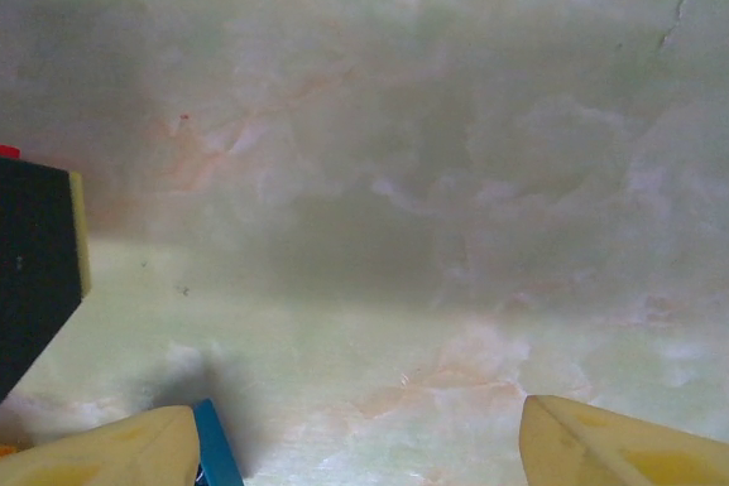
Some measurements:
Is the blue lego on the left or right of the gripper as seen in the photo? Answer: left
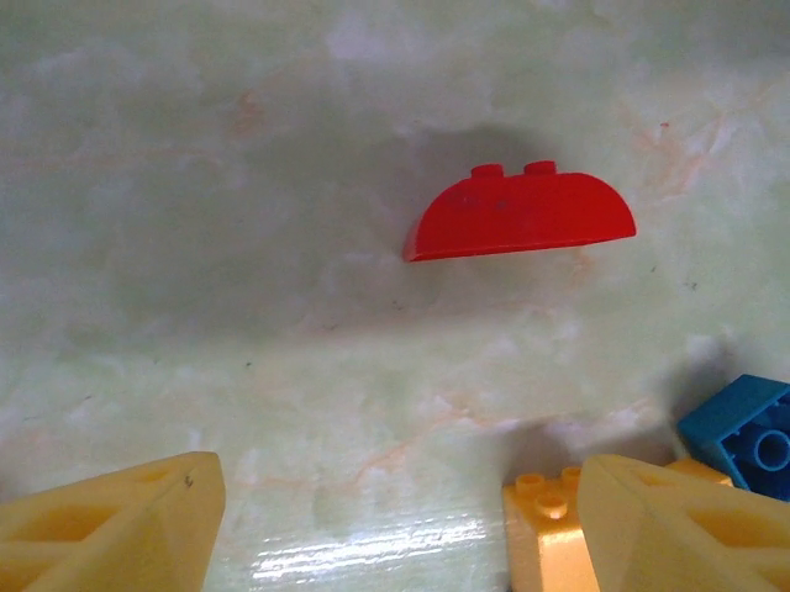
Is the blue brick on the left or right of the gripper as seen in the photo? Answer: right
